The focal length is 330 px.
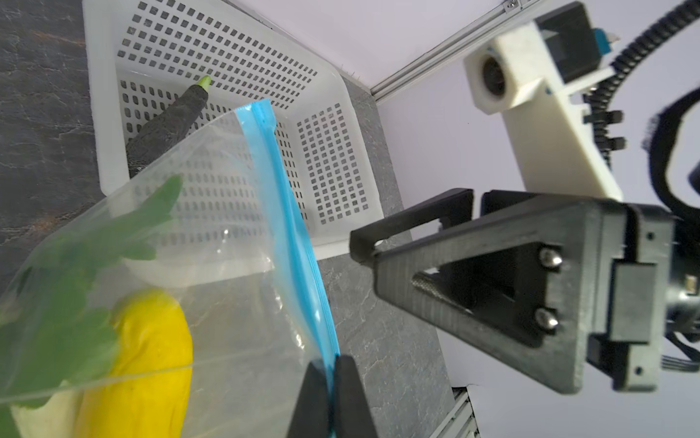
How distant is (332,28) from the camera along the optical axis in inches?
26.25

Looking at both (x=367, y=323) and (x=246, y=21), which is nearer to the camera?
(x=246, y=21)

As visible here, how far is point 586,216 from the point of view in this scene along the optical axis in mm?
122

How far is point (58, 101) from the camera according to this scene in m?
0.27

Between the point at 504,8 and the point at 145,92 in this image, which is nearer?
the point at 145,92

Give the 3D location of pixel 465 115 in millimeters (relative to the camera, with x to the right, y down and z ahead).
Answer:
(275, -236, 804)

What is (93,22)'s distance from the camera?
0.690ft

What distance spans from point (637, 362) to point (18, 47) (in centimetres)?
44.9

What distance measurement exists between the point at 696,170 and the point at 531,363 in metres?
0.13

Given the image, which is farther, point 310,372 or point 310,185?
point 310,185

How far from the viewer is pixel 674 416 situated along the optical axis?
631mm

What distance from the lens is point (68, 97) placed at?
27.7 centimetres

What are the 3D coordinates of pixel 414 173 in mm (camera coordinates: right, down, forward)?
(165, -114, 866)

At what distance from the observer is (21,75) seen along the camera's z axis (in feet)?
0.82

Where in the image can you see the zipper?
(290,227)

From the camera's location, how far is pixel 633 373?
5.15 inches

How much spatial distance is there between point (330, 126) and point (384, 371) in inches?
14.92

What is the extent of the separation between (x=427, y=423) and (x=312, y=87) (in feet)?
1.89
